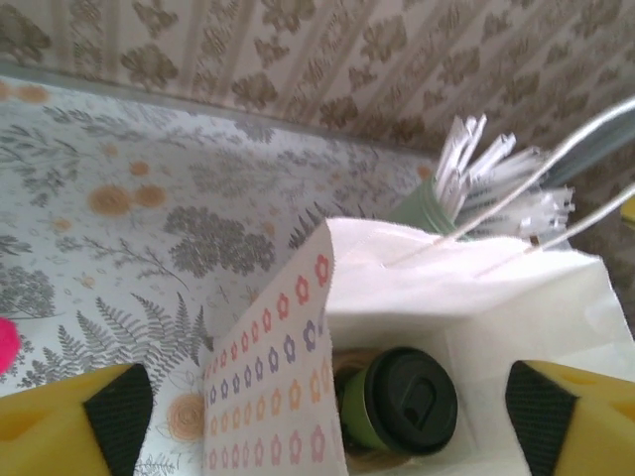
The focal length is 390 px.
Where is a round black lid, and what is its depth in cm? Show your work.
Location: (409, 389)
Opposite edges: (410, 348), (410, 453)
Apparent size = 453 - 348 = 105 px
Actual size ≈ 8.1 cm
Distance from the camera = focal length × actual size / apparent size = 390 × 8.1 / 105 = 30.1 cm
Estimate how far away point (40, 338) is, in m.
0.329
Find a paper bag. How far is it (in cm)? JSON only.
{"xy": [548, 306], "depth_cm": 27.7}
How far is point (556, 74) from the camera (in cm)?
63.4
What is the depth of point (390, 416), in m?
0.301
